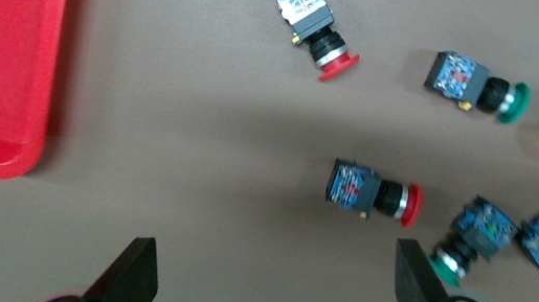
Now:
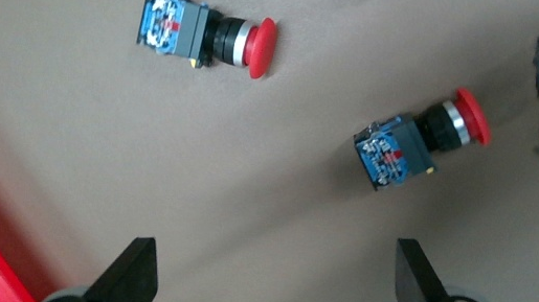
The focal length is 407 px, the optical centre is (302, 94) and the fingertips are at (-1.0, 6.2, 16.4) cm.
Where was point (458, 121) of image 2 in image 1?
[403, 202]
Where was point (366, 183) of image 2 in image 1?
[318, 191]
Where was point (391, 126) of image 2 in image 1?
[365, 173]
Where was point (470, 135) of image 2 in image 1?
[402, 215]
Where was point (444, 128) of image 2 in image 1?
[393, 199]
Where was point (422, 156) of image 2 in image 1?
[367, 204]
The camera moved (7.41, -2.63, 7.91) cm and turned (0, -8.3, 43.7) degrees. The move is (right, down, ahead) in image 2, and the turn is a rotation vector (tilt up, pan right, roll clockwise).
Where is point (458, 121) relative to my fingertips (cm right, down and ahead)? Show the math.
In image 1: (403, 202)
Lens distortion: small
Without the rotation = (403, 202) rotated by (0, 8.3, -43.7) degrees = (514, 80)
Parallax in x = 514 - 458 = 56 px
Pixels from centre = 514 - 302 = 212 px
Depth = (focal length * move right - pixels from centre * move ahead) / parallax = (407 * 7.41 - 212 * 7.91) / 56 = (3015.87 - 1676.92) / 56 = 1338.95 / 56 = 23.9 cm
Right of the camera = (x - centre x) * depth / focal length = (458 - 302) * 23.9 / 407 = 9.2 cm
Down from the camera = (y - centre y) * depth / focal length = (121 - 94) * 23.9 / 407 = 1.6 cm
Offset = (right, down, depth) - fingertips = (9.2, 1.6, 23.9) - (-1.0, 6.2, 16.4) = (10.2, -4.6, 7.5) cm
Would closing now pinch that exact spot? no
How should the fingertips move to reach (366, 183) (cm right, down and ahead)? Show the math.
In image 1: (318, 191)
Lens distortion: small
Without the rotation = (318, 191) rotated by (0, 8.3, -43.7) degrees = (437, 133)
Parallax in x = 437 - 366 = 71 px
Pixels from centre = 437 - 302 = 135 px
Depth = (focal length * move right - pixels from centre * move ahead) / parallax = (407 * 7.41 - 135 * 7.91) / 71 = (3015.87 - 1067.85) / 71 = 1948.02 / 71 = 27.4 cm
Right of the camera = (x - centre x) * depth / focal length = (366 - 302) * 27.4 / 407 = 4.3 cm
Down from the camera = (y - centre y) * depth / focal length = (183 - 94) * 27.4 / 407 = 6.0 cm
Offset = (right, down, depth) - fingertips = (4.3, 6.0, 27.4) - (-1.0, 6.2, 16.4) = (5.3, -0.2, 11.0) cm
Would closing now pinch that exact spot? no
